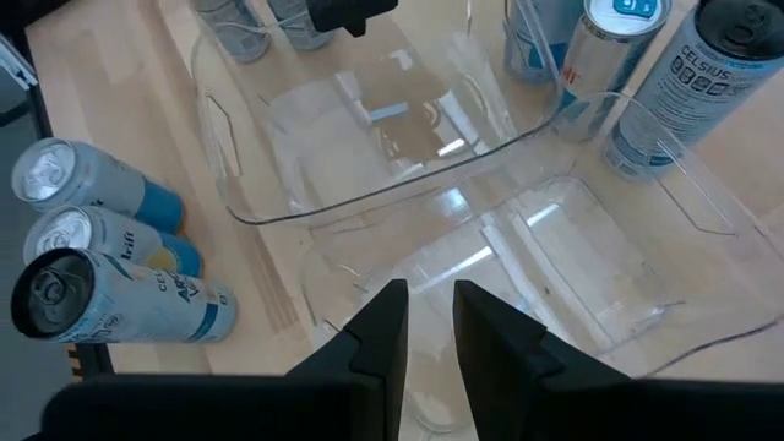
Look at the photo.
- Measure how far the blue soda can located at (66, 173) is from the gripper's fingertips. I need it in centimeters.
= 32.8
